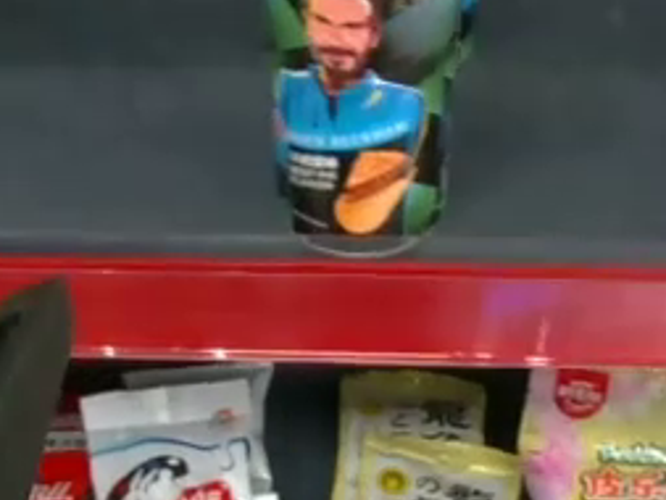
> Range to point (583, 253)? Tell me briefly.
That's 32.0 cm.
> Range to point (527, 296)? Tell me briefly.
That's 31.5 cm.
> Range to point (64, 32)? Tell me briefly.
That's 47.5 cm.
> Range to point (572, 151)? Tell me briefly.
That's 37.2 cm.
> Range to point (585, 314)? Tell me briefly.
That's 31.7 cm.
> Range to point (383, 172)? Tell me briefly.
That's 29.6 cm.
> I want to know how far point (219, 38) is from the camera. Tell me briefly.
Close to 46.4 cm.
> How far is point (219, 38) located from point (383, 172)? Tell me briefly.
They're about 20.2 cm apart.
